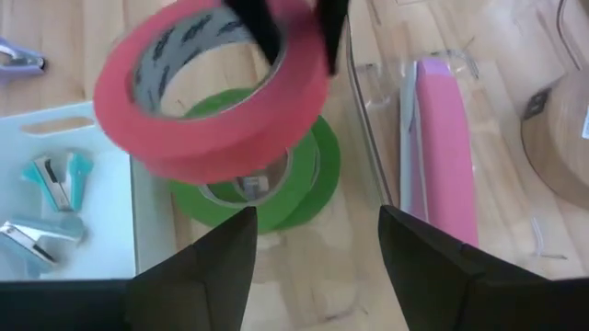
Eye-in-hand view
Is the green tape roll at (277, 185) less than 90 mm from the gripper's fingertips?
No
whats the distance to the pink stapler at (442, 148) from the gripper fingers
161 mm
